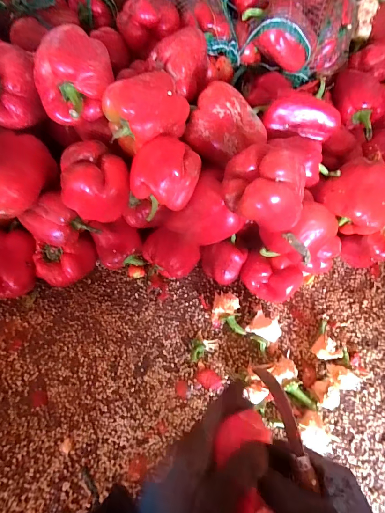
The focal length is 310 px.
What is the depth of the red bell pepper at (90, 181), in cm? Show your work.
Edge pixels: (94, 140), (94, 221)
True size ≈ 10.8 cm
Apparent size = 221 − 140 = 81 px
Distance from the camera = focal length × true size / apparent size = 310 × 10.8 / 81 = 41.3 cm
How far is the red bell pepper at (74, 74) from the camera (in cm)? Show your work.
Edge pixels: (72, 24), (72, 126)
True size ≈ 13.5 cm
Apparent size = 126 − 24 = 102 px
Distance from the camera = focal length × true size / apparent size = 310 × 13.5 / 102 = 41.0 cm
